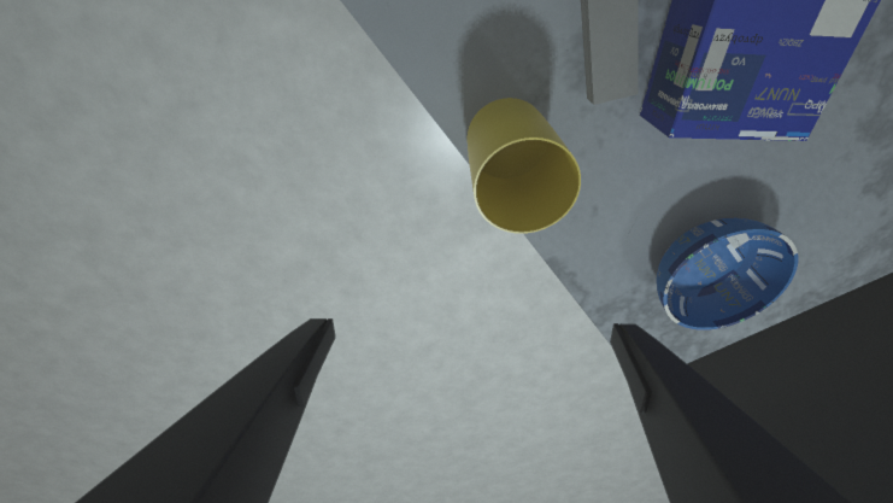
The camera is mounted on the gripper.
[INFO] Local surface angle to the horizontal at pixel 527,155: 0 degrees
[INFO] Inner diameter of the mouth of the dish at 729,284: 97 mm
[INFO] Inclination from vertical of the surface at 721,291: 39 degrees
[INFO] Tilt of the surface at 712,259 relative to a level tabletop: 0 degrees
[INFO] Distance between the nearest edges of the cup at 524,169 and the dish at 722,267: 127 mm
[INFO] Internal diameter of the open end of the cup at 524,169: 55 mm
